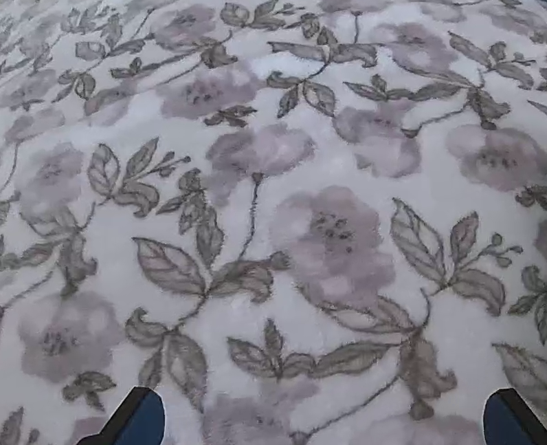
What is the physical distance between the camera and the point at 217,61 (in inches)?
12.68

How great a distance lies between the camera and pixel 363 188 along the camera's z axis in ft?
0.804

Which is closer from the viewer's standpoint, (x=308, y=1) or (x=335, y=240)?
(x=335, y=240)

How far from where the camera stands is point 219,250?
0.237 meters

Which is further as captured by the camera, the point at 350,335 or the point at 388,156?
the point at 388,156

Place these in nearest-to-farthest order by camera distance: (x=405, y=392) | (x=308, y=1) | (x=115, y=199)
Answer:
1. (x=405, y=392)
2. (x=115, y=199)
3. (x=308, y=1)

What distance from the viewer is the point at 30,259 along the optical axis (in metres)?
0.252

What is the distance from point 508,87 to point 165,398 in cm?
31.7

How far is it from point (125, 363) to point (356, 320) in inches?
4.95

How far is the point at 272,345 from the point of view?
205 mm

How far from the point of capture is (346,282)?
0.217 m

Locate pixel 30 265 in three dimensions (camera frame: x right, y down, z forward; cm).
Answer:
(-16.4, 2.4, 25.0)

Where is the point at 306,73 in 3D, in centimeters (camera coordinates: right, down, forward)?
(2.2, -11.2, 30.2)

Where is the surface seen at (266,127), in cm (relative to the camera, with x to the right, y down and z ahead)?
(-0.6, -6.4, 27.9)

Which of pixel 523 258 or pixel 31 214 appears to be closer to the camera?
pixel 523 258

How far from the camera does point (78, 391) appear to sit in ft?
0.669

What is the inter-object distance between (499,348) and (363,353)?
7.2 cm

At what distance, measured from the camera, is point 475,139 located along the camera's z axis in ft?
0.836

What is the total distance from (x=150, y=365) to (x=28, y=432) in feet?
0.302

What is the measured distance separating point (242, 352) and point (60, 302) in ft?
0.398

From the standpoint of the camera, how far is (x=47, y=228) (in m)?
0.262

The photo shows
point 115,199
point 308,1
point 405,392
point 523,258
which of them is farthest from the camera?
point 308,1

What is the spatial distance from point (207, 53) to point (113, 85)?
0.273 ft
